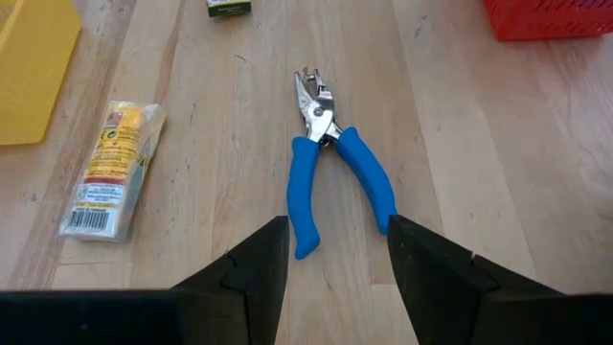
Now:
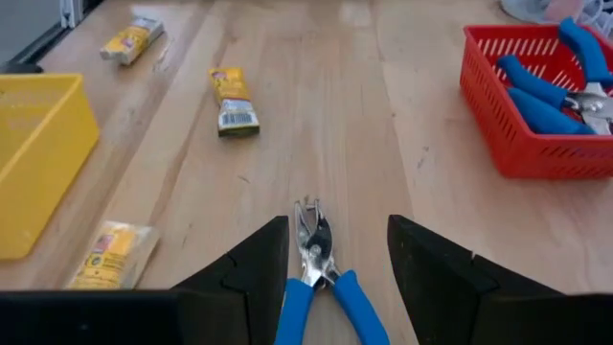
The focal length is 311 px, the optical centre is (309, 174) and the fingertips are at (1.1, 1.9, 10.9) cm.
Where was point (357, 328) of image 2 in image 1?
[362, 178]
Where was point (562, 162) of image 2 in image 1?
[558, 17]
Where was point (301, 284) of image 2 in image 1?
[306, 140]
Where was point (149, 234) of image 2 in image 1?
[157, 111]
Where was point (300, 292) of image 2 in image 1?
[306, 150]
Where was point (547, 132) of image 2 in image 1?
out of view
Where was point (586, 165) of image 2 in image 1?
[582, 19]
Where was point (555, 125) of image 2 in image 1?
out of view
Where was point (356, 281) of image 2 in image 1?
[358, 136]
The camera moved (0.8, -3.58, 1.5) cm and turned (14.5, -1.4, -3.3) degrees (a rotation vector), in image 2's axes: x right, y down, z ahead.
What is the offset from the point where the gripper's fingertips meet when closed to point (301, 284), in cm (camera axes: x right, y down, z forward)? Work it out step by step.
Same point in image 1: (306, 140)
Lens distortion: small
With the camera's turn undone = (306, 140) rotated by (-14.5, 1.4, 3.3) degrees = (313, 219)
Disparity in y = 219 - 284 = -65 px
Pixels from centre = 219 - 174 = 45 px
Depth = (focal length · move down - pixels from centre · move ahead) / disparity = (311 · (-3.58) - 45 · 1.5) / (-65) = (-1113.38 - 67.5) / (-65) = -1180.88 / (-65) = 18.2 cm
Right of the camera = (x - centre x) · depth / focal length = (301 - 309) · 18.2 / 311 = -0.5 cm
Down from the camera = (y - centre y) · depth / focal length = (284 - 174) · 18.2 / 311 = 6.4 cm
From the fingertips = (right, down, depth) - fingertips = (-0.5, 6.4, 18.2) - (1.1, 1.9, 10.9) = (-1.6, 4.5, 7.3) cm
Would the fingertips close on that exact spot? no
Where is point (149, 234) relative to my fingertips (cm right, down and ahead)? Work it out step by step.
Same point in image 1: (157, 111)
Lens distortion: small
With the camera's turn undone = (157, 111) rotated by (-14.5, 1.4, 3.3) degrees = (171, 183)
Disparity in y = 183 - 234 = -51 px
Pixels from centre = 183 - 174 = 9 px
Depth = (focal length · move down - pixels from centre · move ahead) / disparity = (311 · (-3.58) - 9 · 1.5) / (-51) = (-1113.38 - 13.5) / (-51) = -1126.88 / (-51) = 22.1 cm
Right of the camera = (x - centre x) · depth / focal length = (149 - 309) · 22.1 / 311 = -11.4 cm
Down from the camera = (y - centre y) · depth / focal length = (234 - 174) · 22.1 / 311 = 4.3 cm
From the fingertips = (right, down, depth) - fingertips = (-11.4, 4.3, 22.1) - (1.1, 1.9, 10.9) = (-12.5, 2.4, 11.2) cm
Would the fingertips close on that exact spot? no
